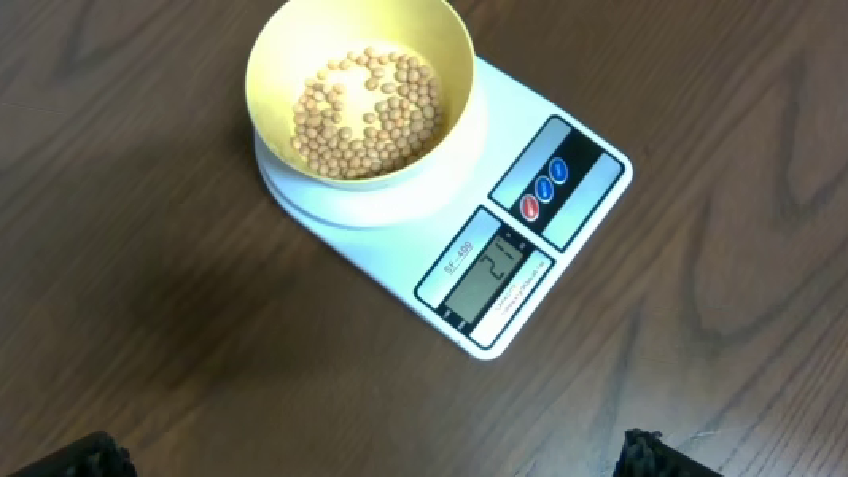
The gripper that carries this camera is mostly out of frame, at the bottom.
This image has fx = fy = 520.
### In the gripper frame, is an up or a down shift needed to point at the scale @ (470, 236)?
down

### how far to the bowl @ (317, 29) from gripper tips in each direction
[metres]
0.033 m left, then 0.075 m up, then 0.256 m forward

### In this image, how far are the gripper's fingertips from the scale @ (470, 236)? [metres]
0.225 m

